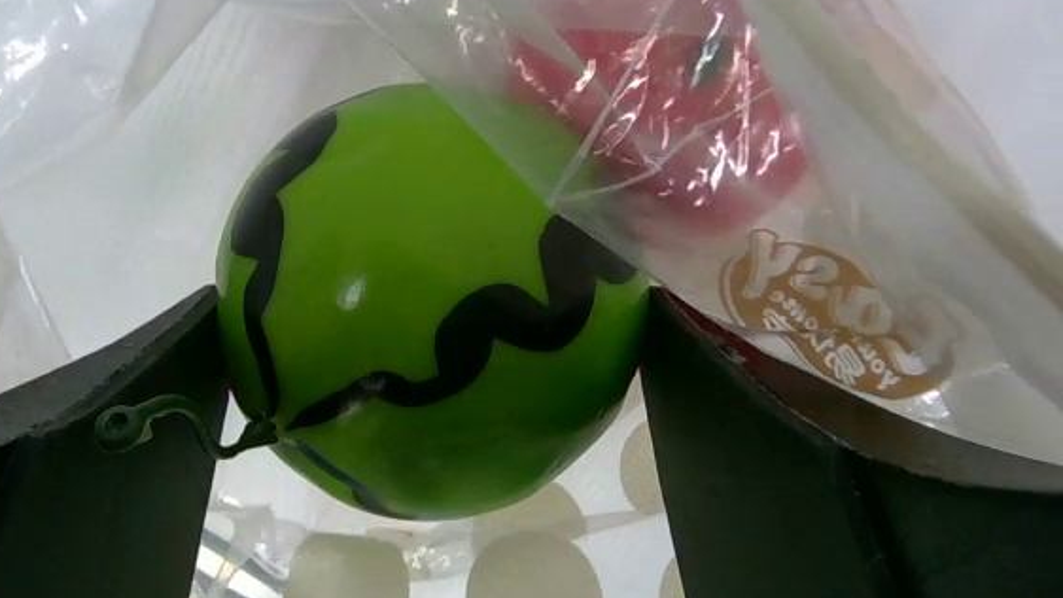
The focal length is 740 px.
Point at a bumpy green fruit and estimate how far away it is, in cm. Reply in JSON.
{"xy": [430, 335], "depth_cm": 10.9}
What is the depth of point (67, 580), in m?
0.080
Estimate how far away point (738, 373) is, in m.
0.099
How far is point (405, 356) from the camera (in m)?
0.109
